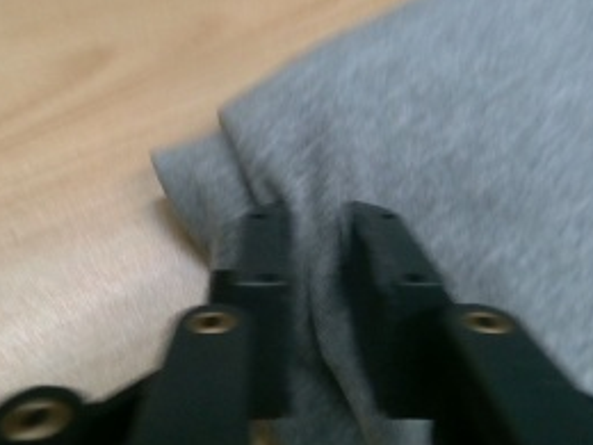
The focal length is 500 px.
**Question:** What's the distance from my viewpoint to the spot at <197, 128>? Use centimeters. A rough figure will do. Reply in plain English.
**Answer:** The z-distance from the camera to the spot at <197, 128> is 13 cm.

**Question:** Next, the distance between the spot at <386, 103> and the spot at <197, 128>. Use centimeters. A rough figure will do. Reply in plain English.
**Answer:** The estimated distance from the spot at <197, 128> to the spot at <386, 103> is 5 cm.

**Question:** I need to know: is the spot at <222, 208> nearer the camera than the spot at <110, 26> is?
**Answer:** yes

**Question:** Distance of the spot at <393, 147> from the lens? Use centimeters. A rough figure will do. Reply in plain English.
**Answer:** Seen from the camera, the spot at <393, 147> lies at a depth of 11 cm.

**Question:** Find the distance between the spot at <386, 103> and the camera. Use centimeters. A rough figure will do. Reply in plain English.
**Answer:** From where the picture was taken, the spot at <386, 103> is about 11 cm away.

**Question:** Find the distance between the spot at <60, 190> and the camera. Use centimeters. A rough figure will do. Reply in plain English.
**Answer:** In this image, the depth of the spot at <60, 190> is roughly 12 cm.

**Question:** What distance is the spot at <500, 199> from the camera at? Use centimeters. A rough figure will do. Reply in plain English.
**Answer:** From the lens, the spot at <500, 199> is about 11 cm away.

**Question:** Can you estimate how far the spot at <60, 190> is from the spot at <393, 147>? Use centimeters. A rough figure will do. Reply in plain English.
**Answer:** Measured point to point, the spot at <393, 147> and the spot at <60, 190> are 8 cm apart.

